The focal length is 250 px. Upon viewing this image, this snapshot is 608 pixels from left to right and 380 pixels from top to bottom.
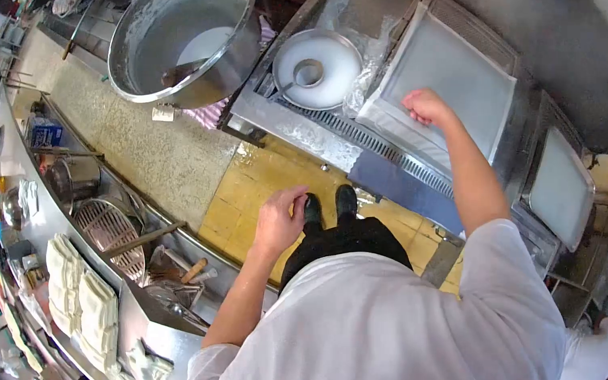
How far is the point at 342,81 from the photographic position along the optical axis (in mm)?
609

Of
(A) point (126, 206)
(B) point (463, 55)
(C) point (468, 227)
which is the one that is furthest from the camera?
(A) point (126, 206)

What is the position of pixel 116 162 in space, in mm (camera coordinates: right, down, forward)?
(-1453, -202, 1496)

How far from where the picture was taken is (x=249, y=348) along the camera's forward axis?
9.54 inches

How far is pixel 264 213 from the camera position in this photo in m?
0.451

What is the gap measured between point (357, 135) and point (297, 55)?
28.6cm

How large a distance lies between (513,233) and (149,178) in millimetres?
1853

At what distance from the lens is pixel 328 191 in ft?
4.645

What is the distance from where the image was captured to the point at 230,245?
58.07 inches

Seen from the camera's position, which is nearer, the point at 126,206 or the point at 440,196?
the point at 440,196

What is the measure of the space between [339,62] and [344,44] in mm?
59

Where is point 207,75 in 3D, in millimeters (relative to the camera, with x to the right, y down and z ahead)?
(-232, -265, 505)

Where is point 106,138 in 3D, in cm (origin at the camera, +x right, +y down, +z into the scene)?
(-159.4, -40.0, 147.7)

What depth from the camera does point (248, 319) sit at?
1.259ft

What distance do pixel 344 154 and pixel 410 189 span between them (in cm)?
21.0

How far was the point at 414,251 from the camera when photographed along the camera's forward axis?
140.0cm

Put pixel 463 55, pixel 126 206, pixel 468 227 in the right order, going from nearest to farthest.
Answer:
pixel 468 227 → pixel 463 55 → pixel 126 206

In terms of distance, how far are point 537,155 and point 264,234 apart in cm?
92.0

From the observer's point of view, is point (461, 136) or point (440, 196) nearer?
point (461, 136)

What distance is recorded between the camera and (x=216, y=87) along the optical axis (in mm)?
546

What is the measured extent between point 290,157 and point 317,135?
2.586 ft

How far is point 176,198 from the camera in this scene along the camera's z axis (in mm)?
1480
